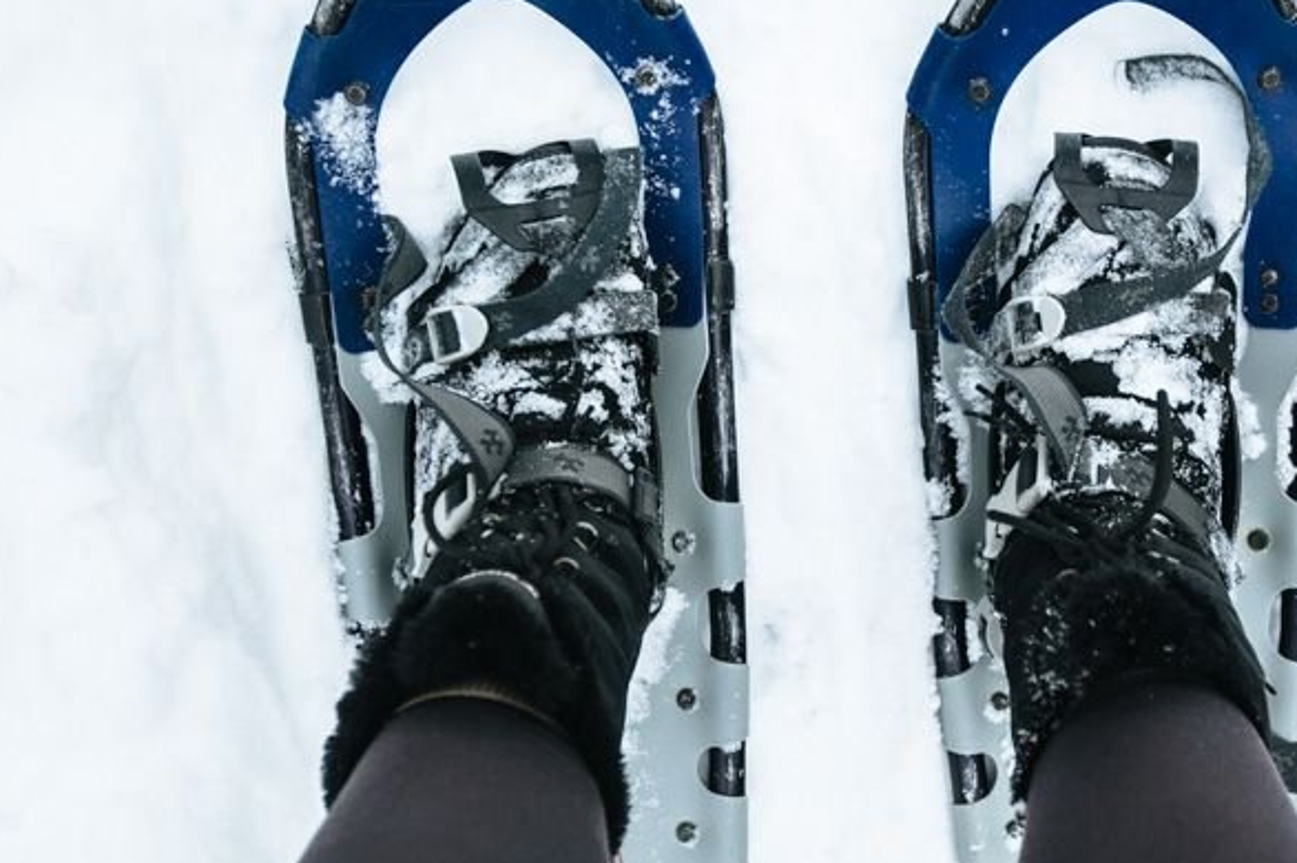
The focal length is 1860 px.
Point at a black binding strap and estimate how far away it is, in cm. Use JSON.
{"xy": [563, 262], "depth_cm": 86.3}
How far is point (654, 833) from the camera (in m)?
0.913
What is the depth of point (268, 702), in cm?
95.0
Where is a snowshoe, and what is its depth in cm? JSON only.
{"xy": [503, 299], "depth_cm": 87.3}
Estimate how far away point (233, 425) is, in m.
0.924
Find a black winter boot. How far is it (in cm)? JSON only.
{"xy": [521, 459], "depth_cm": 82.7}
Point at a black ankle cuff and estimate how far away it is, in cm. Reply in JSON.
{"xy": [510, 656], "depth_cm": 67.9}
